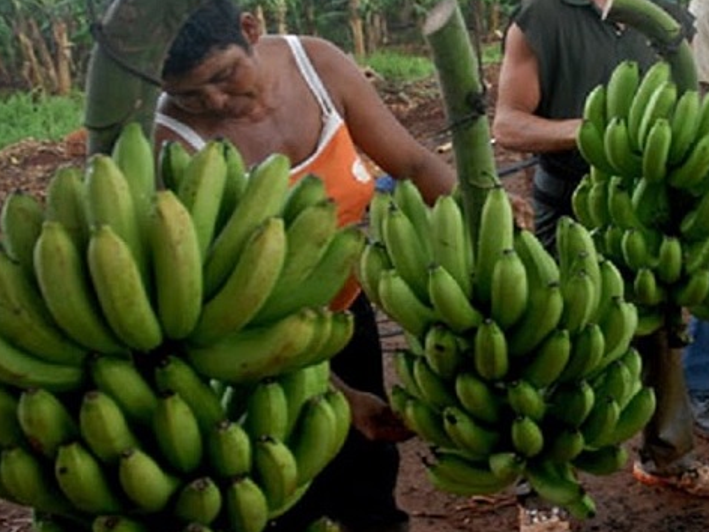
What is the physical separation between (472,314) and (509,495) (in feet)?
7.24

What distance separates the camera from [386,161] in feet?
8.02

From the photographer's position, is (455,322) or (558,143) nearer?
(455,322)

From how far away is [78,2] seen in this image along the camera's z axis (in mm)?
12570

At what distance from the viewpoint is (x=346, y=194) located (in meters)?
2.34

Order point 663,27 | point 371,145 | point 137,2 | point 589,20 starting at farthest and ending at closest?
point 589,20 > point 371,145 > point 663,27 > point 137,2

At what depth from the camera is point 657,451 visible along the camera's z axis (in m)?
2.19

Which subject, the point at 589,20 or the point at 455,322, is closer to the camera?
the point at 455,322

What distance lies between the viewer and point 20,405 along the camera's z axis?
131 cm

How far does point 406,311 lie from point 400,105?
1050 cm

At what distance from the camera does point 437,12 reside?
3.97ft

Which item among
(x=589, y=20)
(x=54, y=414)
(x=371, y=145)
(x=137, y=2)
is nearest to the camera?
(x=137, y=2)

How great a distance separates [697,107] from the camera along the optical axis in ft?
6.07

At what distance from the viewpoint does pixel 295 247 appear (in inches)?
54.1

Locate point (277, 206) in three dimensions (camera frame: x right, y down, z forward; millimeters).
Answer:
(-102, -80, 1407)

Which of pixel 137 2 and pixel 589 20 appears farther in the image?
pixel 589 20

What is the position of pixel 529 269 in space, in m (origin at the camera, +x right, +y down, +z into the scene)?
(0.26, 0.01, 1.55)

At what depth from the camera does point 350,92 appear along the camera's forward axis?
2.41 m

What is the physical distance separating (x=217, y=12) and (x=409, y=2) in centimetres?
1295

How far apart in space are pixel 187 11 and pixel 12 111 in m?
11.2

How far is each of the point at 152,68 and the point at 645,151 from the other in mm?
1097

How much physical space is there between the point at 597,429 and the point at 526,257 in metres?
0.29

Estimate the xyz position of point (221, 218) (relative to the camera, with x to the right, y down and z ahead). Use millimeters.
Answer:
(-180, -65, 1447)
